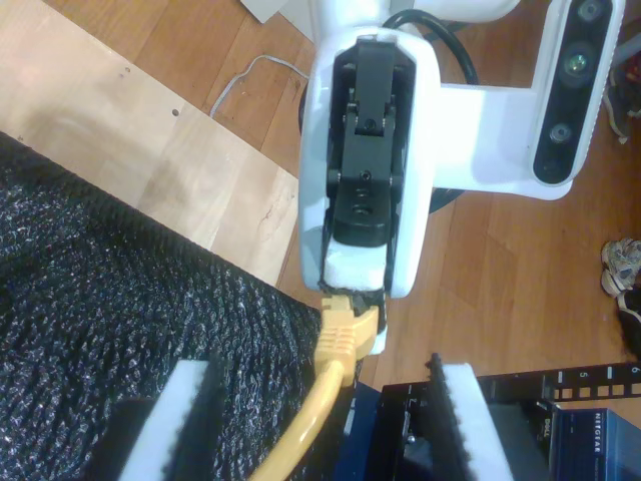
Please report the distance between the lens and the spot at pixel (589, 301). 2644 millimeters
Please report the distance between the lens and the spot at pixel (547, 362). 2337 millimeters
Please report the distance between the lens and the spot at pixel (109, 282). 471 millimeters
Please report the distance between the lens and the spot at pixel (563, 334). 2453 millimeters
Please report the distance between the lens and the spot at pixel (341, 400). 595 millimeters
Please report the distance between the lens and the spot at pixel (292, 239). 721 millimeters
